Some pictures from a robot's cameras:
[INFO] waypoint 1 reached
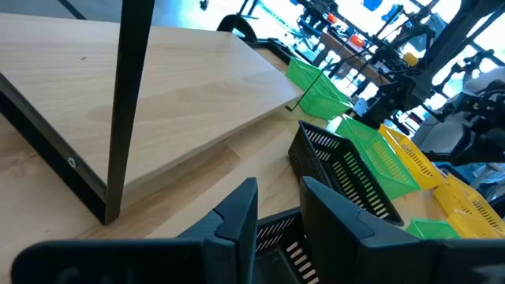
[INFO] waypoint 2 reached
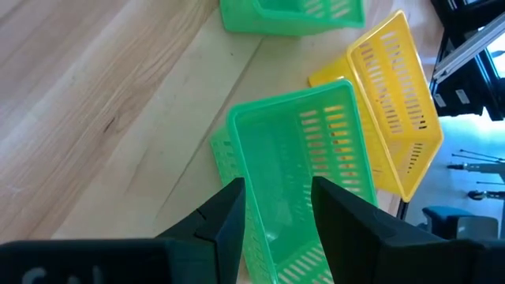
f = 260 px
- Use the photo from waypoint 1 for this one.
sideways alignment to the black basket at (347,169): Right by 13.4cm.
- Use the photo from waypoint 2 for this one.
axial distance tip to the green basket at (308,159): 12.3cm.
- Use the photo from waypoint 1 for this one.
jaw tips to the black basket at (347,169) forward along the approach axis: 26.7cm.
